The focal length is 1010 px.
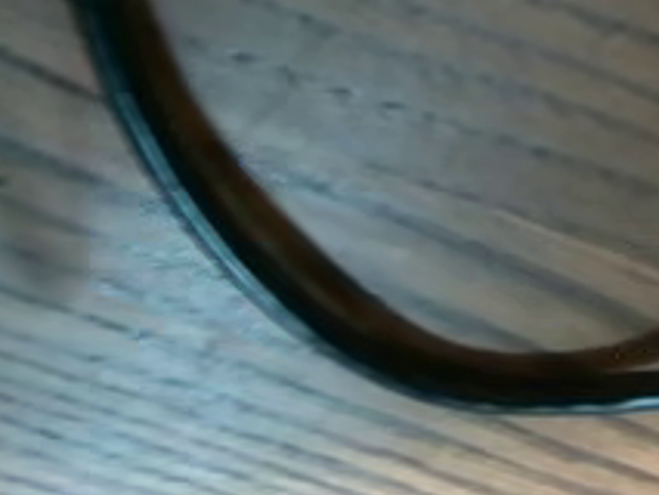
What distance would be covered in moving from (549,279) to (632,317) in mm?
12

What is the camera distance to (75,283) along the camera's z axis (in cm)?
11.5

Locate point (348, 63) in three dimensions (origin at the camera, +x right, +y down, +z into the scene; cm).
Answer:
(0.2, -1.8, 9.8)

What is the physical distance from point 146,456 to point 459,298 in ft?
0.146

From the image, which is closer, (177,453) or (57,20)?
(57,20)

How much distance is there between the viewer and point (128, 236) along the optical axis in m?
0.111

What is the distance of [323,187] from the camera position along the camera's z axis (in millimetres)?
107

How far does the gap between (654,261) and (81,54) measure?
0.065 meters

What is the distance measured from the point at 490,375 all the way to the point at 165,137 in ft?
0.160

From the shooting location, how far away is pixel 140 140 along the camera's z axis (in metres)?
0.102

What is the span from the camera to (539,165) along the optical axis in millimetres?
104

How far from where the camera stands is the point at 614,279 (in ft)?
0.372

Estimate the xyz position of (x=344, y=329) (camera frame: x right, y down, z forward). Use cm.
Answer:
(0.2, 0.9, 11.8)

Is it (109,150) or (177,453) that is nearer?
(109,150)

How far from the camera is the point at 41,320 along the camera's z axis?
0.118 m

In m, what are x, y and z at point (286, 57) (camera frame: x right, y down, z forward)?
(-0.004, -0.018, 0.098)

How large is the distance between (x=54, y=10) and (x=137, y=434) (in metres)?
0.055

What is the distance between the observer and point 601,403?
12.3cm

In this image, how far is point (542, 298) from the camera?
0.115 m

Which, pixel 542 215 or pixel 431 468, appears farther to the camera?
pixel 431 468

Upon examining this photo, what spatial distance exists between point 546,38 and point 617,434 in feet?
0.190
